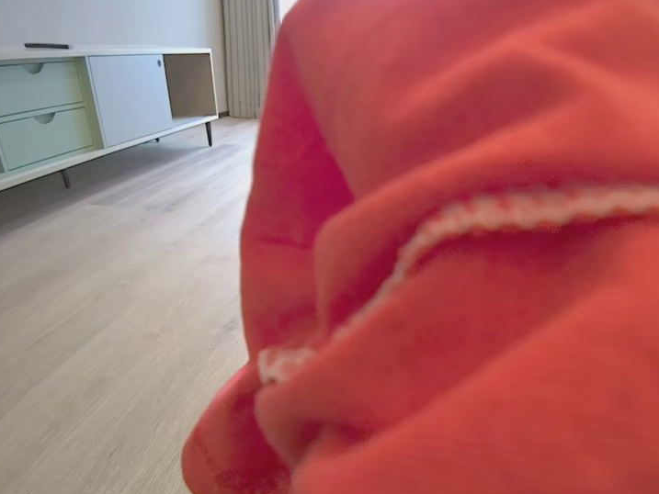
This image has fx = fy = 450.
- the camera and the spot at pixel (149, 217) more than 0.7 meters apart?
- yes
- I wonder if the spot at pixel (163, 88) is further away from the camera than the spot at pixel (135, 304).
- yes
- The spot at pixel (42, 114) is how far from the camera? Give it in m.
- 1.58 meters.
